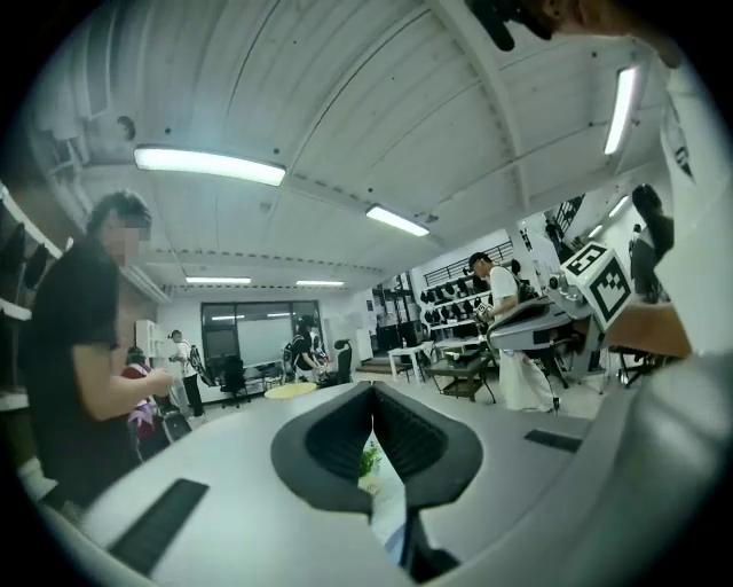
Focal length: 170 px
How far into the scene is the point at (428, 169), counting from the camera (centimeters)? 172
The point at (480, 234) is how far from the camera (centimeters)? 315
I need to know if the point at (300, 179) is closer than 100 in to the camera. yes
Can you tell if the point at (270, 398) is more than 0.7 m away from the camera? yes
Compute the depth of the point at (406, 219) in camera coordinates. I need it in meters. 2.11
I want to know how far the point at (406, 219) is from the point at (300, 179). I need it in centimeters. 134
